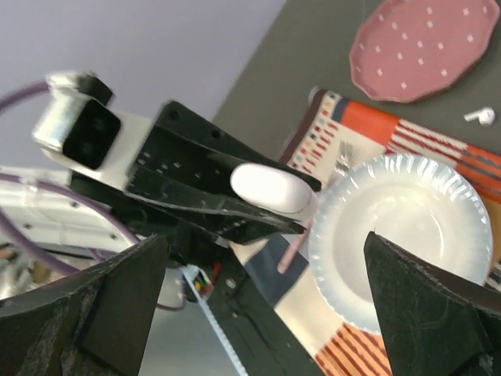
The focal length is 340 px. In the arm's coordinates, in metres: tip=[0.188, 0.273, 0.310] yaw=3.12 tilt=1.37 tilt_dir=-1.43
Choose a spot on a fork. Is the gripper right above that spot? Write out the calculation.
Fork: at (346, 158)
Spot straight below the gripper: (434, 307)
Gap right in the picture ≈ -0.084 m
Gap up in the picture ≈ 0.216 m
Picture right, in the arm's axes = (cos(yaw), sin(yaw)) = (cos(3.12), sin(3.12)) = (-1.000, 0.022)
Picture up, in the arm's axes = (-sin(yaw), cos(yaw)) = (-0.022, -1.000)
Move = gap right × picture right + gap up × picture up = -0.084 × (-1.000, 0.022) + 0.216 × (-0.022, -1.000) = (0.079, -0.218) m
Goal = tip + move = (0.188, 0.273) + (0.079, -0.218) = (0.267, 0.055) m
Length of the move = √(0.079² + (-0.218)²) = 0.232 m
Lined up (within 0.02 m)? 0.232 ≥ 0.02, so no
